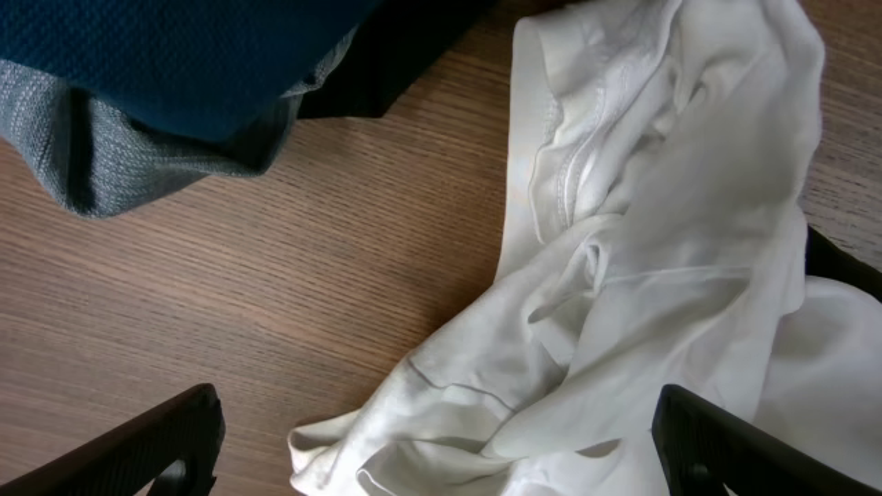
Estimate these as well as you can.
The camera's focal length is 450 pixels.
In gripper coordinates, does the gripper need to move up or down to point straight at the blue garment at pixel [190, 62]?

up

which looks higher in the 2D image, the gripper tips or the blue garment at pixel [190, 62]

the blue garment at pixel [190, 62]

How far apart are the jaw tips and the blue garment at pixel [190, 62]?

approx 8.2 centimeters

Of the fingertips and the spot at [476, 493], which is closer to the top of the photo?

the fingertips

